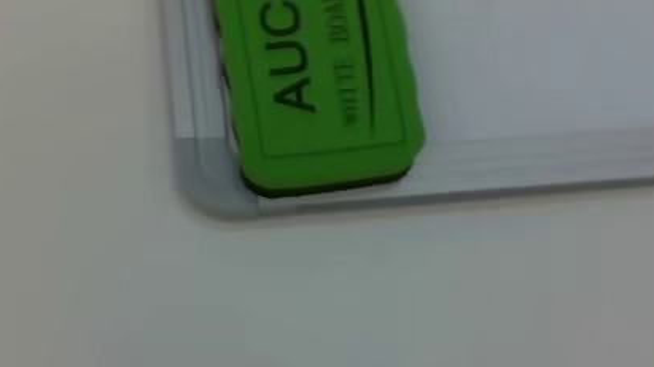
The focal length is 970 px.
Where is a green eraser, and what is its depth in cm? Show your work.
Position in the image: (314, 37)
Opposite edges: (221, 46), (402, 15)
Span in the image = sqrt((402 - 221)^2 + (46 - 15)^2) = 184 px
True span ≈ 5.8 cm
Depth = focal length * true span / span in the image = 970 * 5.8 / 184 = 30.6 cm
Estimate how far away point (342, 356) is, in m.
0.31
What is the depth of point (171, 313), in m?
0.31
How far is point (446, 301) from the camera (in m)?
0.32
